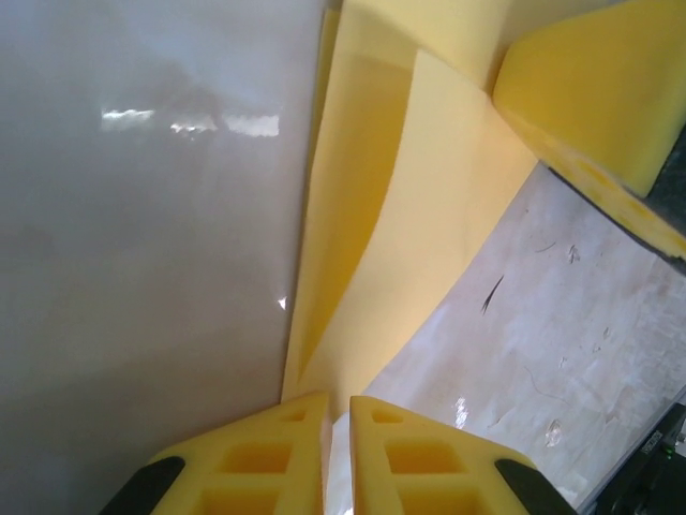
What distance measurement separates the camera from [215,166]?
64 millimetres

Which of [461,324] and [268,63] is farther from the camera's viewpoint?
[461,324]

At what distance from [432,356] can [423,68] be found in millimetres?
73

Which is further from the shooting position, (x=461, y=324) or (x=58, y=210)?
(x=461, y=324)

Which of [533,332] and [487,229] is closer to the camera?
[487,229]

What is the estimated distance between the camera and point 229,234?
6.8cm

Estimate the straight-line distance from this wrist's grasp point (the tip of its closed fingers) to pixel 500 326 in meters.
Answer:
0.068

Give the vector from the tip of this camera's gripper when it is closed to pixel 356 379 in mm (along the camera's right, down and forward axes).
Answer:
(4, -7, 3)

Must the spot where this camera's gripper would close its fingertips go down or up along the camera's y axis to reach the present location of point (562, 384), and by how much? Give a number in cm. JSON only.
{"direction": "down", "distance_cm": 2.2}

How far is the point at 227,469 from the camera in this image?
6.7cm

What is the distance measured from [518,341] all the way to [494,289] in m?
0.033

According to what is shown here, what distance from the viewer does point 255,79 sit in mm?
64

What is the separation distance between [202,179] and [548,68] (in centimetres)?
7.1

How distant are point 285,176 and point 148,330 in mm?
33

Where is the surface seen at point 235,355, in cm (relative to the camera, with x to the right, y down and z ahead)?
(-1.8, 1.7, 7.6)

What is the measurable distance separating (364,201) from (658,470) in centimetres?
43.9

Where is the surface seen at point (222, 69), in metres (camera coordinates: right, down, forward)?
(-0.016, -0.028, 0.060)

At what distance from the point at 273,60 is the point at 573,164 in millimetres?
68

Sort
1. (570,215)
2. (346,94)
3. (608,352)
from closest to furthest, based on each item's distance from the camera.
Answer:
1. (346,94)
2. (570,215)
3. (608,352)

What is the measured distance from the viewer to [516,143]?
0.110m

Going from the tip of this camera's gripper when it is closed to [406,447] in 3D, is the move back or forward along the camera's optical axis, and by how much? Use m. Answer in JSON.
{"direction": "back", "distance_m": 0.023}

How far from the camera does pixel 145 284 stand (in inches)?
2.45

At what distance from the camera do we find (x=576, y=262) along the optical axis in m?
0.160

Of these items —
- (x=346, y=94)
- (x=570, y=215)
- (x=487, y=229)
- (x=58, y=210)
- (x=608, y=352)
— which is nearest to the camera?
(x=58, y=210)

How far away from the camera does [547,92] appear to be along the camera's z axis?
0.084m

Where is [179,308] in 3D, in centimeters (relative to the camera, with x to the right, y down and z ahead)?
(-2.5, 0.7, 6.7)

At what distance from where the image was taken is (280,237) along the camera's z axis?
7.4cm
